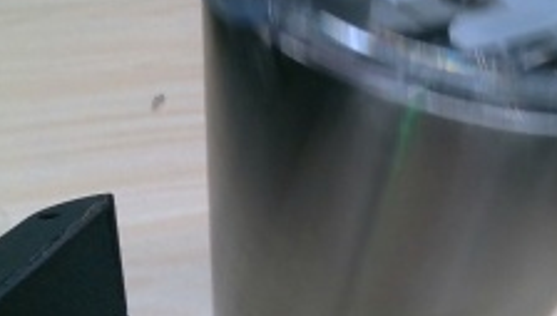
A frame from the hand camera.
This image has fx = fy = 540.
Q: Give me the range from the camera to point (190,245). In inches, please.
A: About 9.7 in.
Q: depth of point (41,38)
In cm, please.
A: 37.0 cm from the camera.
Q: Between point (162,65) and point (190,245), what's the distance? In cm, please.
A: Roughly 14.9 cm in a straight line.
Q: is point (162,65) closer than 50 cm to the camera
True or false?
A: True.
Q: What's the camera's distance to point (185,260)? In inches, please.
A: The camera is 9.5 in from point (185,260).
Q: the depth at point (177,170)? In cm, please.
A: About 28.3 cm from the camera.
